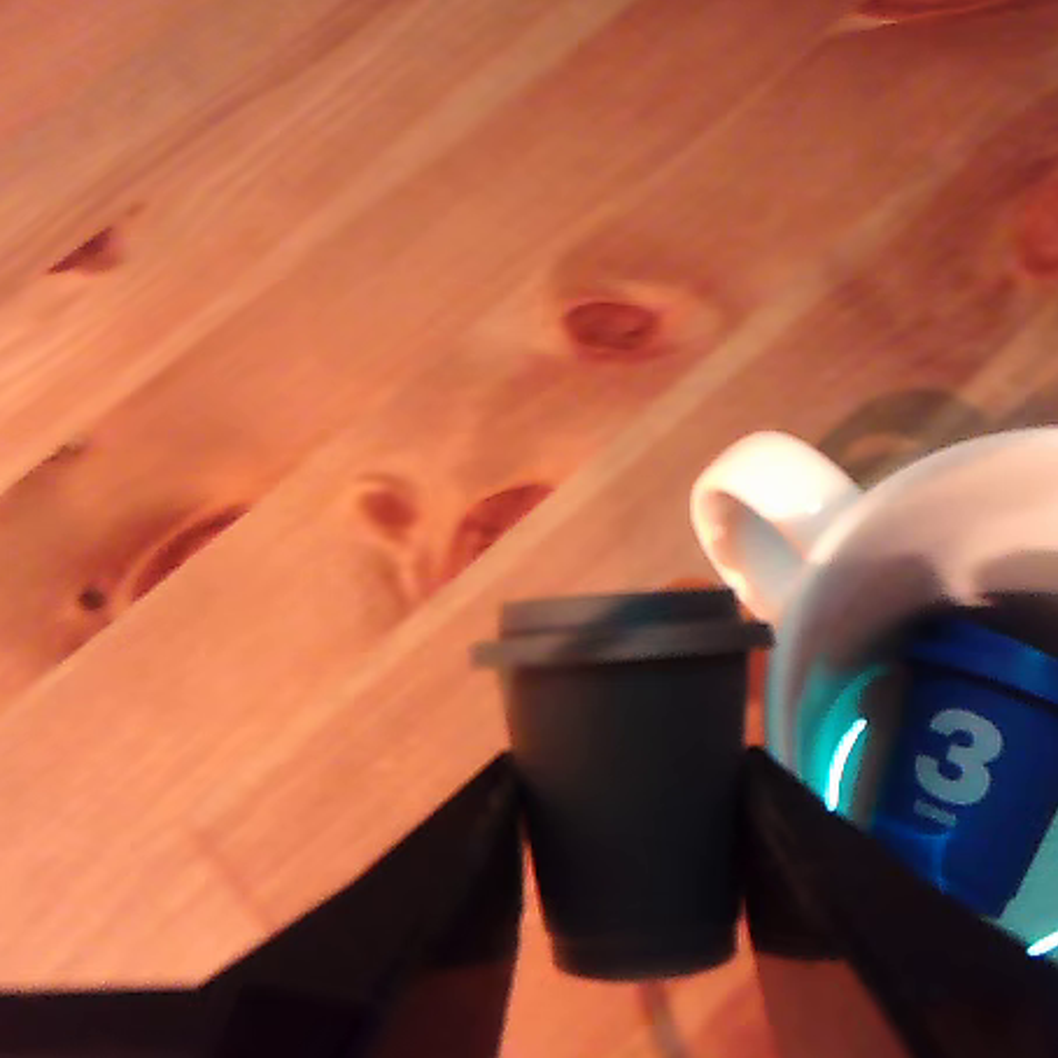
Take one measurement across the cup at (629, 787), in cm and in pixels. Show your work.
Physical span ≈ 4.2 cm
Endpoints: (619, 595), (640, 976)
Span in the image = sqrt((640 - 619)^2 + (976 - 595)^2) = 382 px
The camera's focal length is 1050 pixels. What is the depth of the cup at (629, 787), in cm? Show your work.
Depth = focal length * physical span / span in the image = 1050 * 4.2 / 382 = 11.5 cm
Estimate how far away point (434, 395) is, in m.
0.248
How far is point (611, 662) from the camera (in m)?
0.110
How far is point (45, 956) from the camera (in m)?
0.210
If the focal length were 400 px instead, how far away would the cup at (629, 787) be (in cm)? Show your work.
Depth = focal length * physical span / span in the image = 400 * 4.2 / 382 = 4.4 cm
